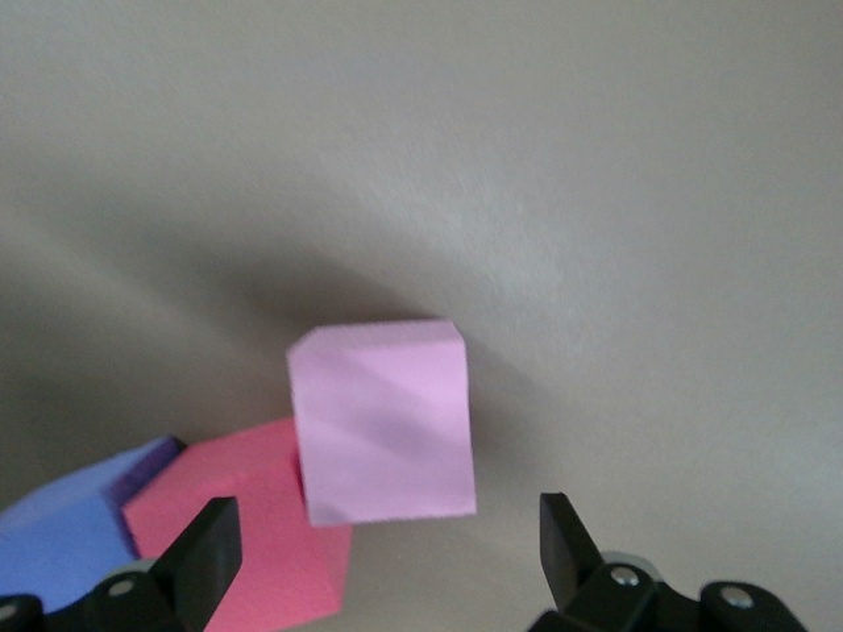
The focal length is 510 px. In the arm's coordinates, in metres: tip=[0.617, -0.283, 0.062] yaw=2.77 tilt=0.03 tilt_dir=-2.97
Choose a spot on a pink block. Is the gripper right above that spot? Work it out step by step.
Pink block: at (378, 389)
Going straight down, the gripper lands at: (391, 492)
Gap right in the image ≈ -0.003 m
Gap up in the image ≈ 0.035 m
Image right, in the arm's axes = (cos(yaw), sin(yaw)) = (cos(2.77), sin(2.77)) = (-0.932, 0.363)
Image up, in the arm's axes = (-sin(yaw), cos(yaw)) = (-0.363, -0.932)
Move = gap right × image right + gap up × image up = -0.003 × (-0.932, 0.363) + 0.035 × (-0.363, -0.932) = (-0.010, -0.034) m
Goal = tip + move = (0.617, -0.283) + (-0.010, -0.034) = (0.607, -0.317) m
Distance to move = √((-0.010)² + (-0.034)²) = 0.035 m
Lined up (within 0.02 m)? 0.035 ≥ 0.02, so no
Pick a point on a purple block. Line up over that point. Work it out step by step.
Purple block: at (66, 536)
Going straight down, the gripper lands at: (391, 492)
Gap right in the image ≈ -0.109 m
Gap up in the image ≈ -0.012 m
Image right, in the arm's axes = (cos(yaw), sin(yaw)) = (cos(2.77), sin(2.77)) = (-0.932, 0.363)
Image up, in the arm's axes = (-sin(yaw), cos(yaw)) = (-0.363, -0.932)
Move = gap right × image right + gap up × image up = -0.109 × (-0.932, 0.363) + (-0.012) × (-0.363, -0.932) = (0.106, -0.028) m
Goal = tip + move = (0.617, -0.283) + (0.106, -0.028) = (0.723, -0.311) m
Distance to move = √(0.106² + (-0.028)²) = 0.110 m
Lined up to begin with (within 0.02 m)? 0.110 ≥ 0.02, so no
